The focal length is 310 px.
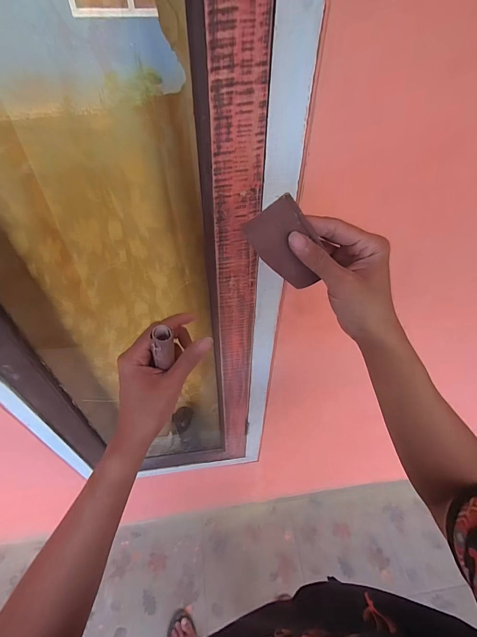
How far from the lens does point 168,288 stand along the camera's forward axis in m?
0.567

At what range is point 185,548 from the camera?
1.305 m

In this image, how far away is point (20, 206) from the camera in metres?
0.450

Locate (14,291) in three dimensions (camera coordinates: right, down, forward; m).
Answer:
(-0.485, -0.058, 0.673)

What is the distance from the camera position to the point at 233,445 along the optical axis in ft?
3.025

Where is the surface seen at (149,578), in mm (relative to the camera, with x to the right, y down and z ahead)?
(-349, 1024, 1228)

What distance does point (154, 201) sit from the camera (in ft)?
1.503

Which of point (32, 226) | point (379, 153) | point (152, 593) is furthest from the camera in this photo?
point (152, 593)

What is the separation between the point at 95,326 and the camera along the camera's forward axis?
659mm

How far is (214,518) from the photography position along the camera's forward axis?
1373 mm

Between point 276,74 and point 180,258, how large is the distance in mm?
306

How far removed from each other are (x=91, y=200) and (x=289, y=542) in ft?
4.884

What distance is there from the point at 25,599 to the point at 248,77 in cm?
51.9

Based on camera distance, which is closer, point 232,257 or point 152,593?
point 232,257

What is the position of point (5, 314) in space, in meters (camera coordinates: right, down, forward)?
(-0.364, -0.006, 0.486)

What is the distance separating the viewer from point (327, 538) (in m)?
1.323

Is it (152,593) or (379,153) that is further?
(152,593)

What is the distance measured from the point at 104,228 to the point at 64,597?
485 millimetres

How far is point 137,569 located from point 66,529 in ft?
4.054

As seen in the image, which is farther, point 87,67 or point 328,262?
point 87,67

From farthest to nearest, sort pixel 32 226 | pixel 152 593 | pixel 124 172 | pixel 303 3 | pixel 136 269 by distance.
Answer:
pixel 152 593 > pixel 136 269 > pixel 32 226 > pixel 124 172 > pixel 303 3

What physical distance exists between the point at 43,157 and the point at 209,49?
293mm

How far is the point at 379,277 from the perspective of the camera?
28.7 centimetres
